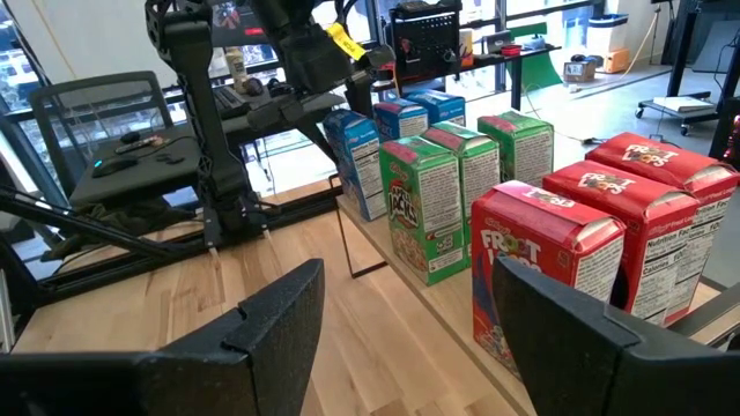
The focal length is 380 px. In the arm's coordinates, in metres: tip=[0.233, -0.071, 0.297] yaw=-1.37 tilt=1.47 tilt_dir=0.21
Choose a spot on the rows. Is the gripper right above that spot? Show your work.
Rows: at (464, 173)
Going straight down, the gripper lands: below the picture
Offset right in the picture ≈ 0.055 m
Offset up in the picture ≈ 0.208 m
Picture right, in the arm's axes = (cos(yaw), sin(yaw)) = (cos(-1.37), sin(-1.37)) = (0.199, -0.980)
Picture up, in the arm's axes = (-sin(yaw), cos(yaw)) = (0.980, 0.199)
Move = offset right × picture right + offset up × picture up = 0.055 × (0.199, -0.980) + 0.208 × (0.980, 0.199) = (0.215, -0.013) m
Goal = tip + move = (0.233, -0.071) + (0.215, -0.013) = (0.448, -0.084) m
Length of the move = √(0.215² + (-0.013)²) = 0.215 m
Lined up (within 0.02 m)? 0.215 ≥ 0.02, so no
